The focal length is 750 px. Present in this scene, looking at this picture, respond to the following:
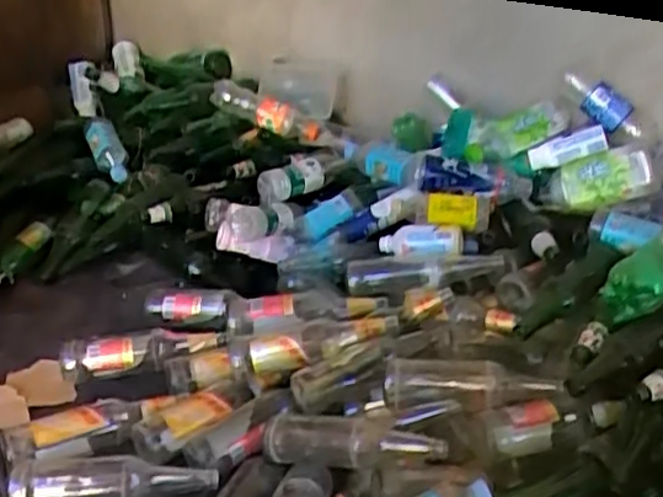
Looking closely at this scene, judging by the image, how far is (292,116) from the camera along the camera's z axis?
5.461ft

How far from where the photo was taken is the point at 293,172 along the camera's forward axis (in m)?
1.51

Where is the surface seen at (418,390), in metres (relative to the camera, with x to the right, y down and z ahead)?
(0.124, 0.202, 1.058)

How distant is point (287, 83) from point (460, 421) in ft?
3.07

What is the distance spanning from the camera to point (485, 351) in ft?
3.79

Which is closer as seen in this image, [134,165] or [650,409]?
[650,409]

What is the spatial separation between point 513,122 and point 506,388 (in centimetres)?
54.6

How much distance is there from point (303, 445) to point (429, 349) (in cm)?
24.6

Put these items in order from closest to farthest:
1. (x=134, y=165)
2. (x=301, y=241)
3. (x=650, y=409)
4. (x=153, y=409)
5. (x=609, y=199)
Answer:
1. (x=650, y=409)
2. (x=153, y=409)
3. (x=609, y=199)
4. (x=301, y=241)
5. (x=134, y=165)

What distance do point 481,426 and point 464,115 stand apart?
0.67 metres

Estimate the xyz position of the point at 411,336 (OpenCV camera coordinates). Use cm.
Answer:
(12.4, 13.6, 115.5)

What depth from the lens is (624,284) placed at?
1029mm

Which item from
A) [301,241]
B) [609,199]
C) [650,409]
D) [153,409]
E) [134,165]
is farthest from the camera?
[134,165]

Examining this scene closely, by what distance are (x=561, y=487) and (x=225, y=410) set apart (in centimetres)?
48.2

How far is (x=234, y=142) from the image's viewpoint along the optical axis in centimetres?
160.6

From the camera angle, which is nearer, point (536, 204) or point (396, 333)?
point (396, 333)

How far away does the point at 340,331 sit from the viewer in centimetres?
116.7

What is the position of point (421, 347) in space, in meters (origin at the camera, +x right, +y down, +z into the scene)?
(0.138, 0.152, 1.146)

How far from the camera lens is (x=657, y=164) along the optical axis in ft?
4.26

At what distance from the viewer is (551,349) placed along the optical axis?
115.4 centimetres

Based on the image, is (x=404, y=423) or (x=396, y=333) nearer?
(x=404, y=423)

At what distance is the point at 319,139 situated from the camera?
1.59 meters

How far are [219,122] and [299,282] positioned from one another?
625 mm
